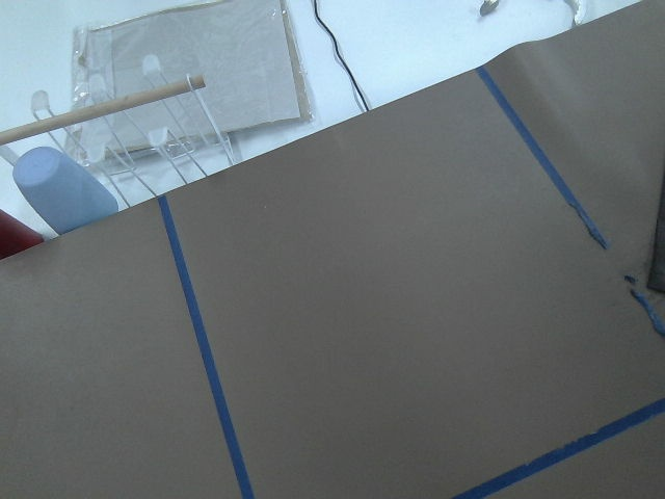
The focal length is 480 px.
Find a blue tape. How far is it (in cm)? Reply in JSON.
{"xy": [485, 77], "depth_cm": 57.0}
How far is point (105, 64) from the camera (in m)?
0.769
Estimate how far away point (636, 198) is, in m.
0.499
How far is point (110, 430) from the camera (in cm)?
46.1
